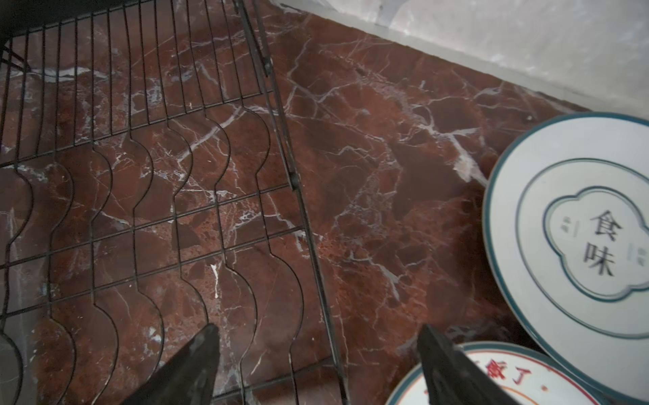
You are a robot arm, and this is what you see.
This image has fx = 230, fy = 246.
> Would moving the gripper 0.062 metres in its pointing direction leave it still before the white plate at pixel (566, 211)? True or false?
true
> Left or right of the gripper: the white plate at pixel (566, 211)?
right
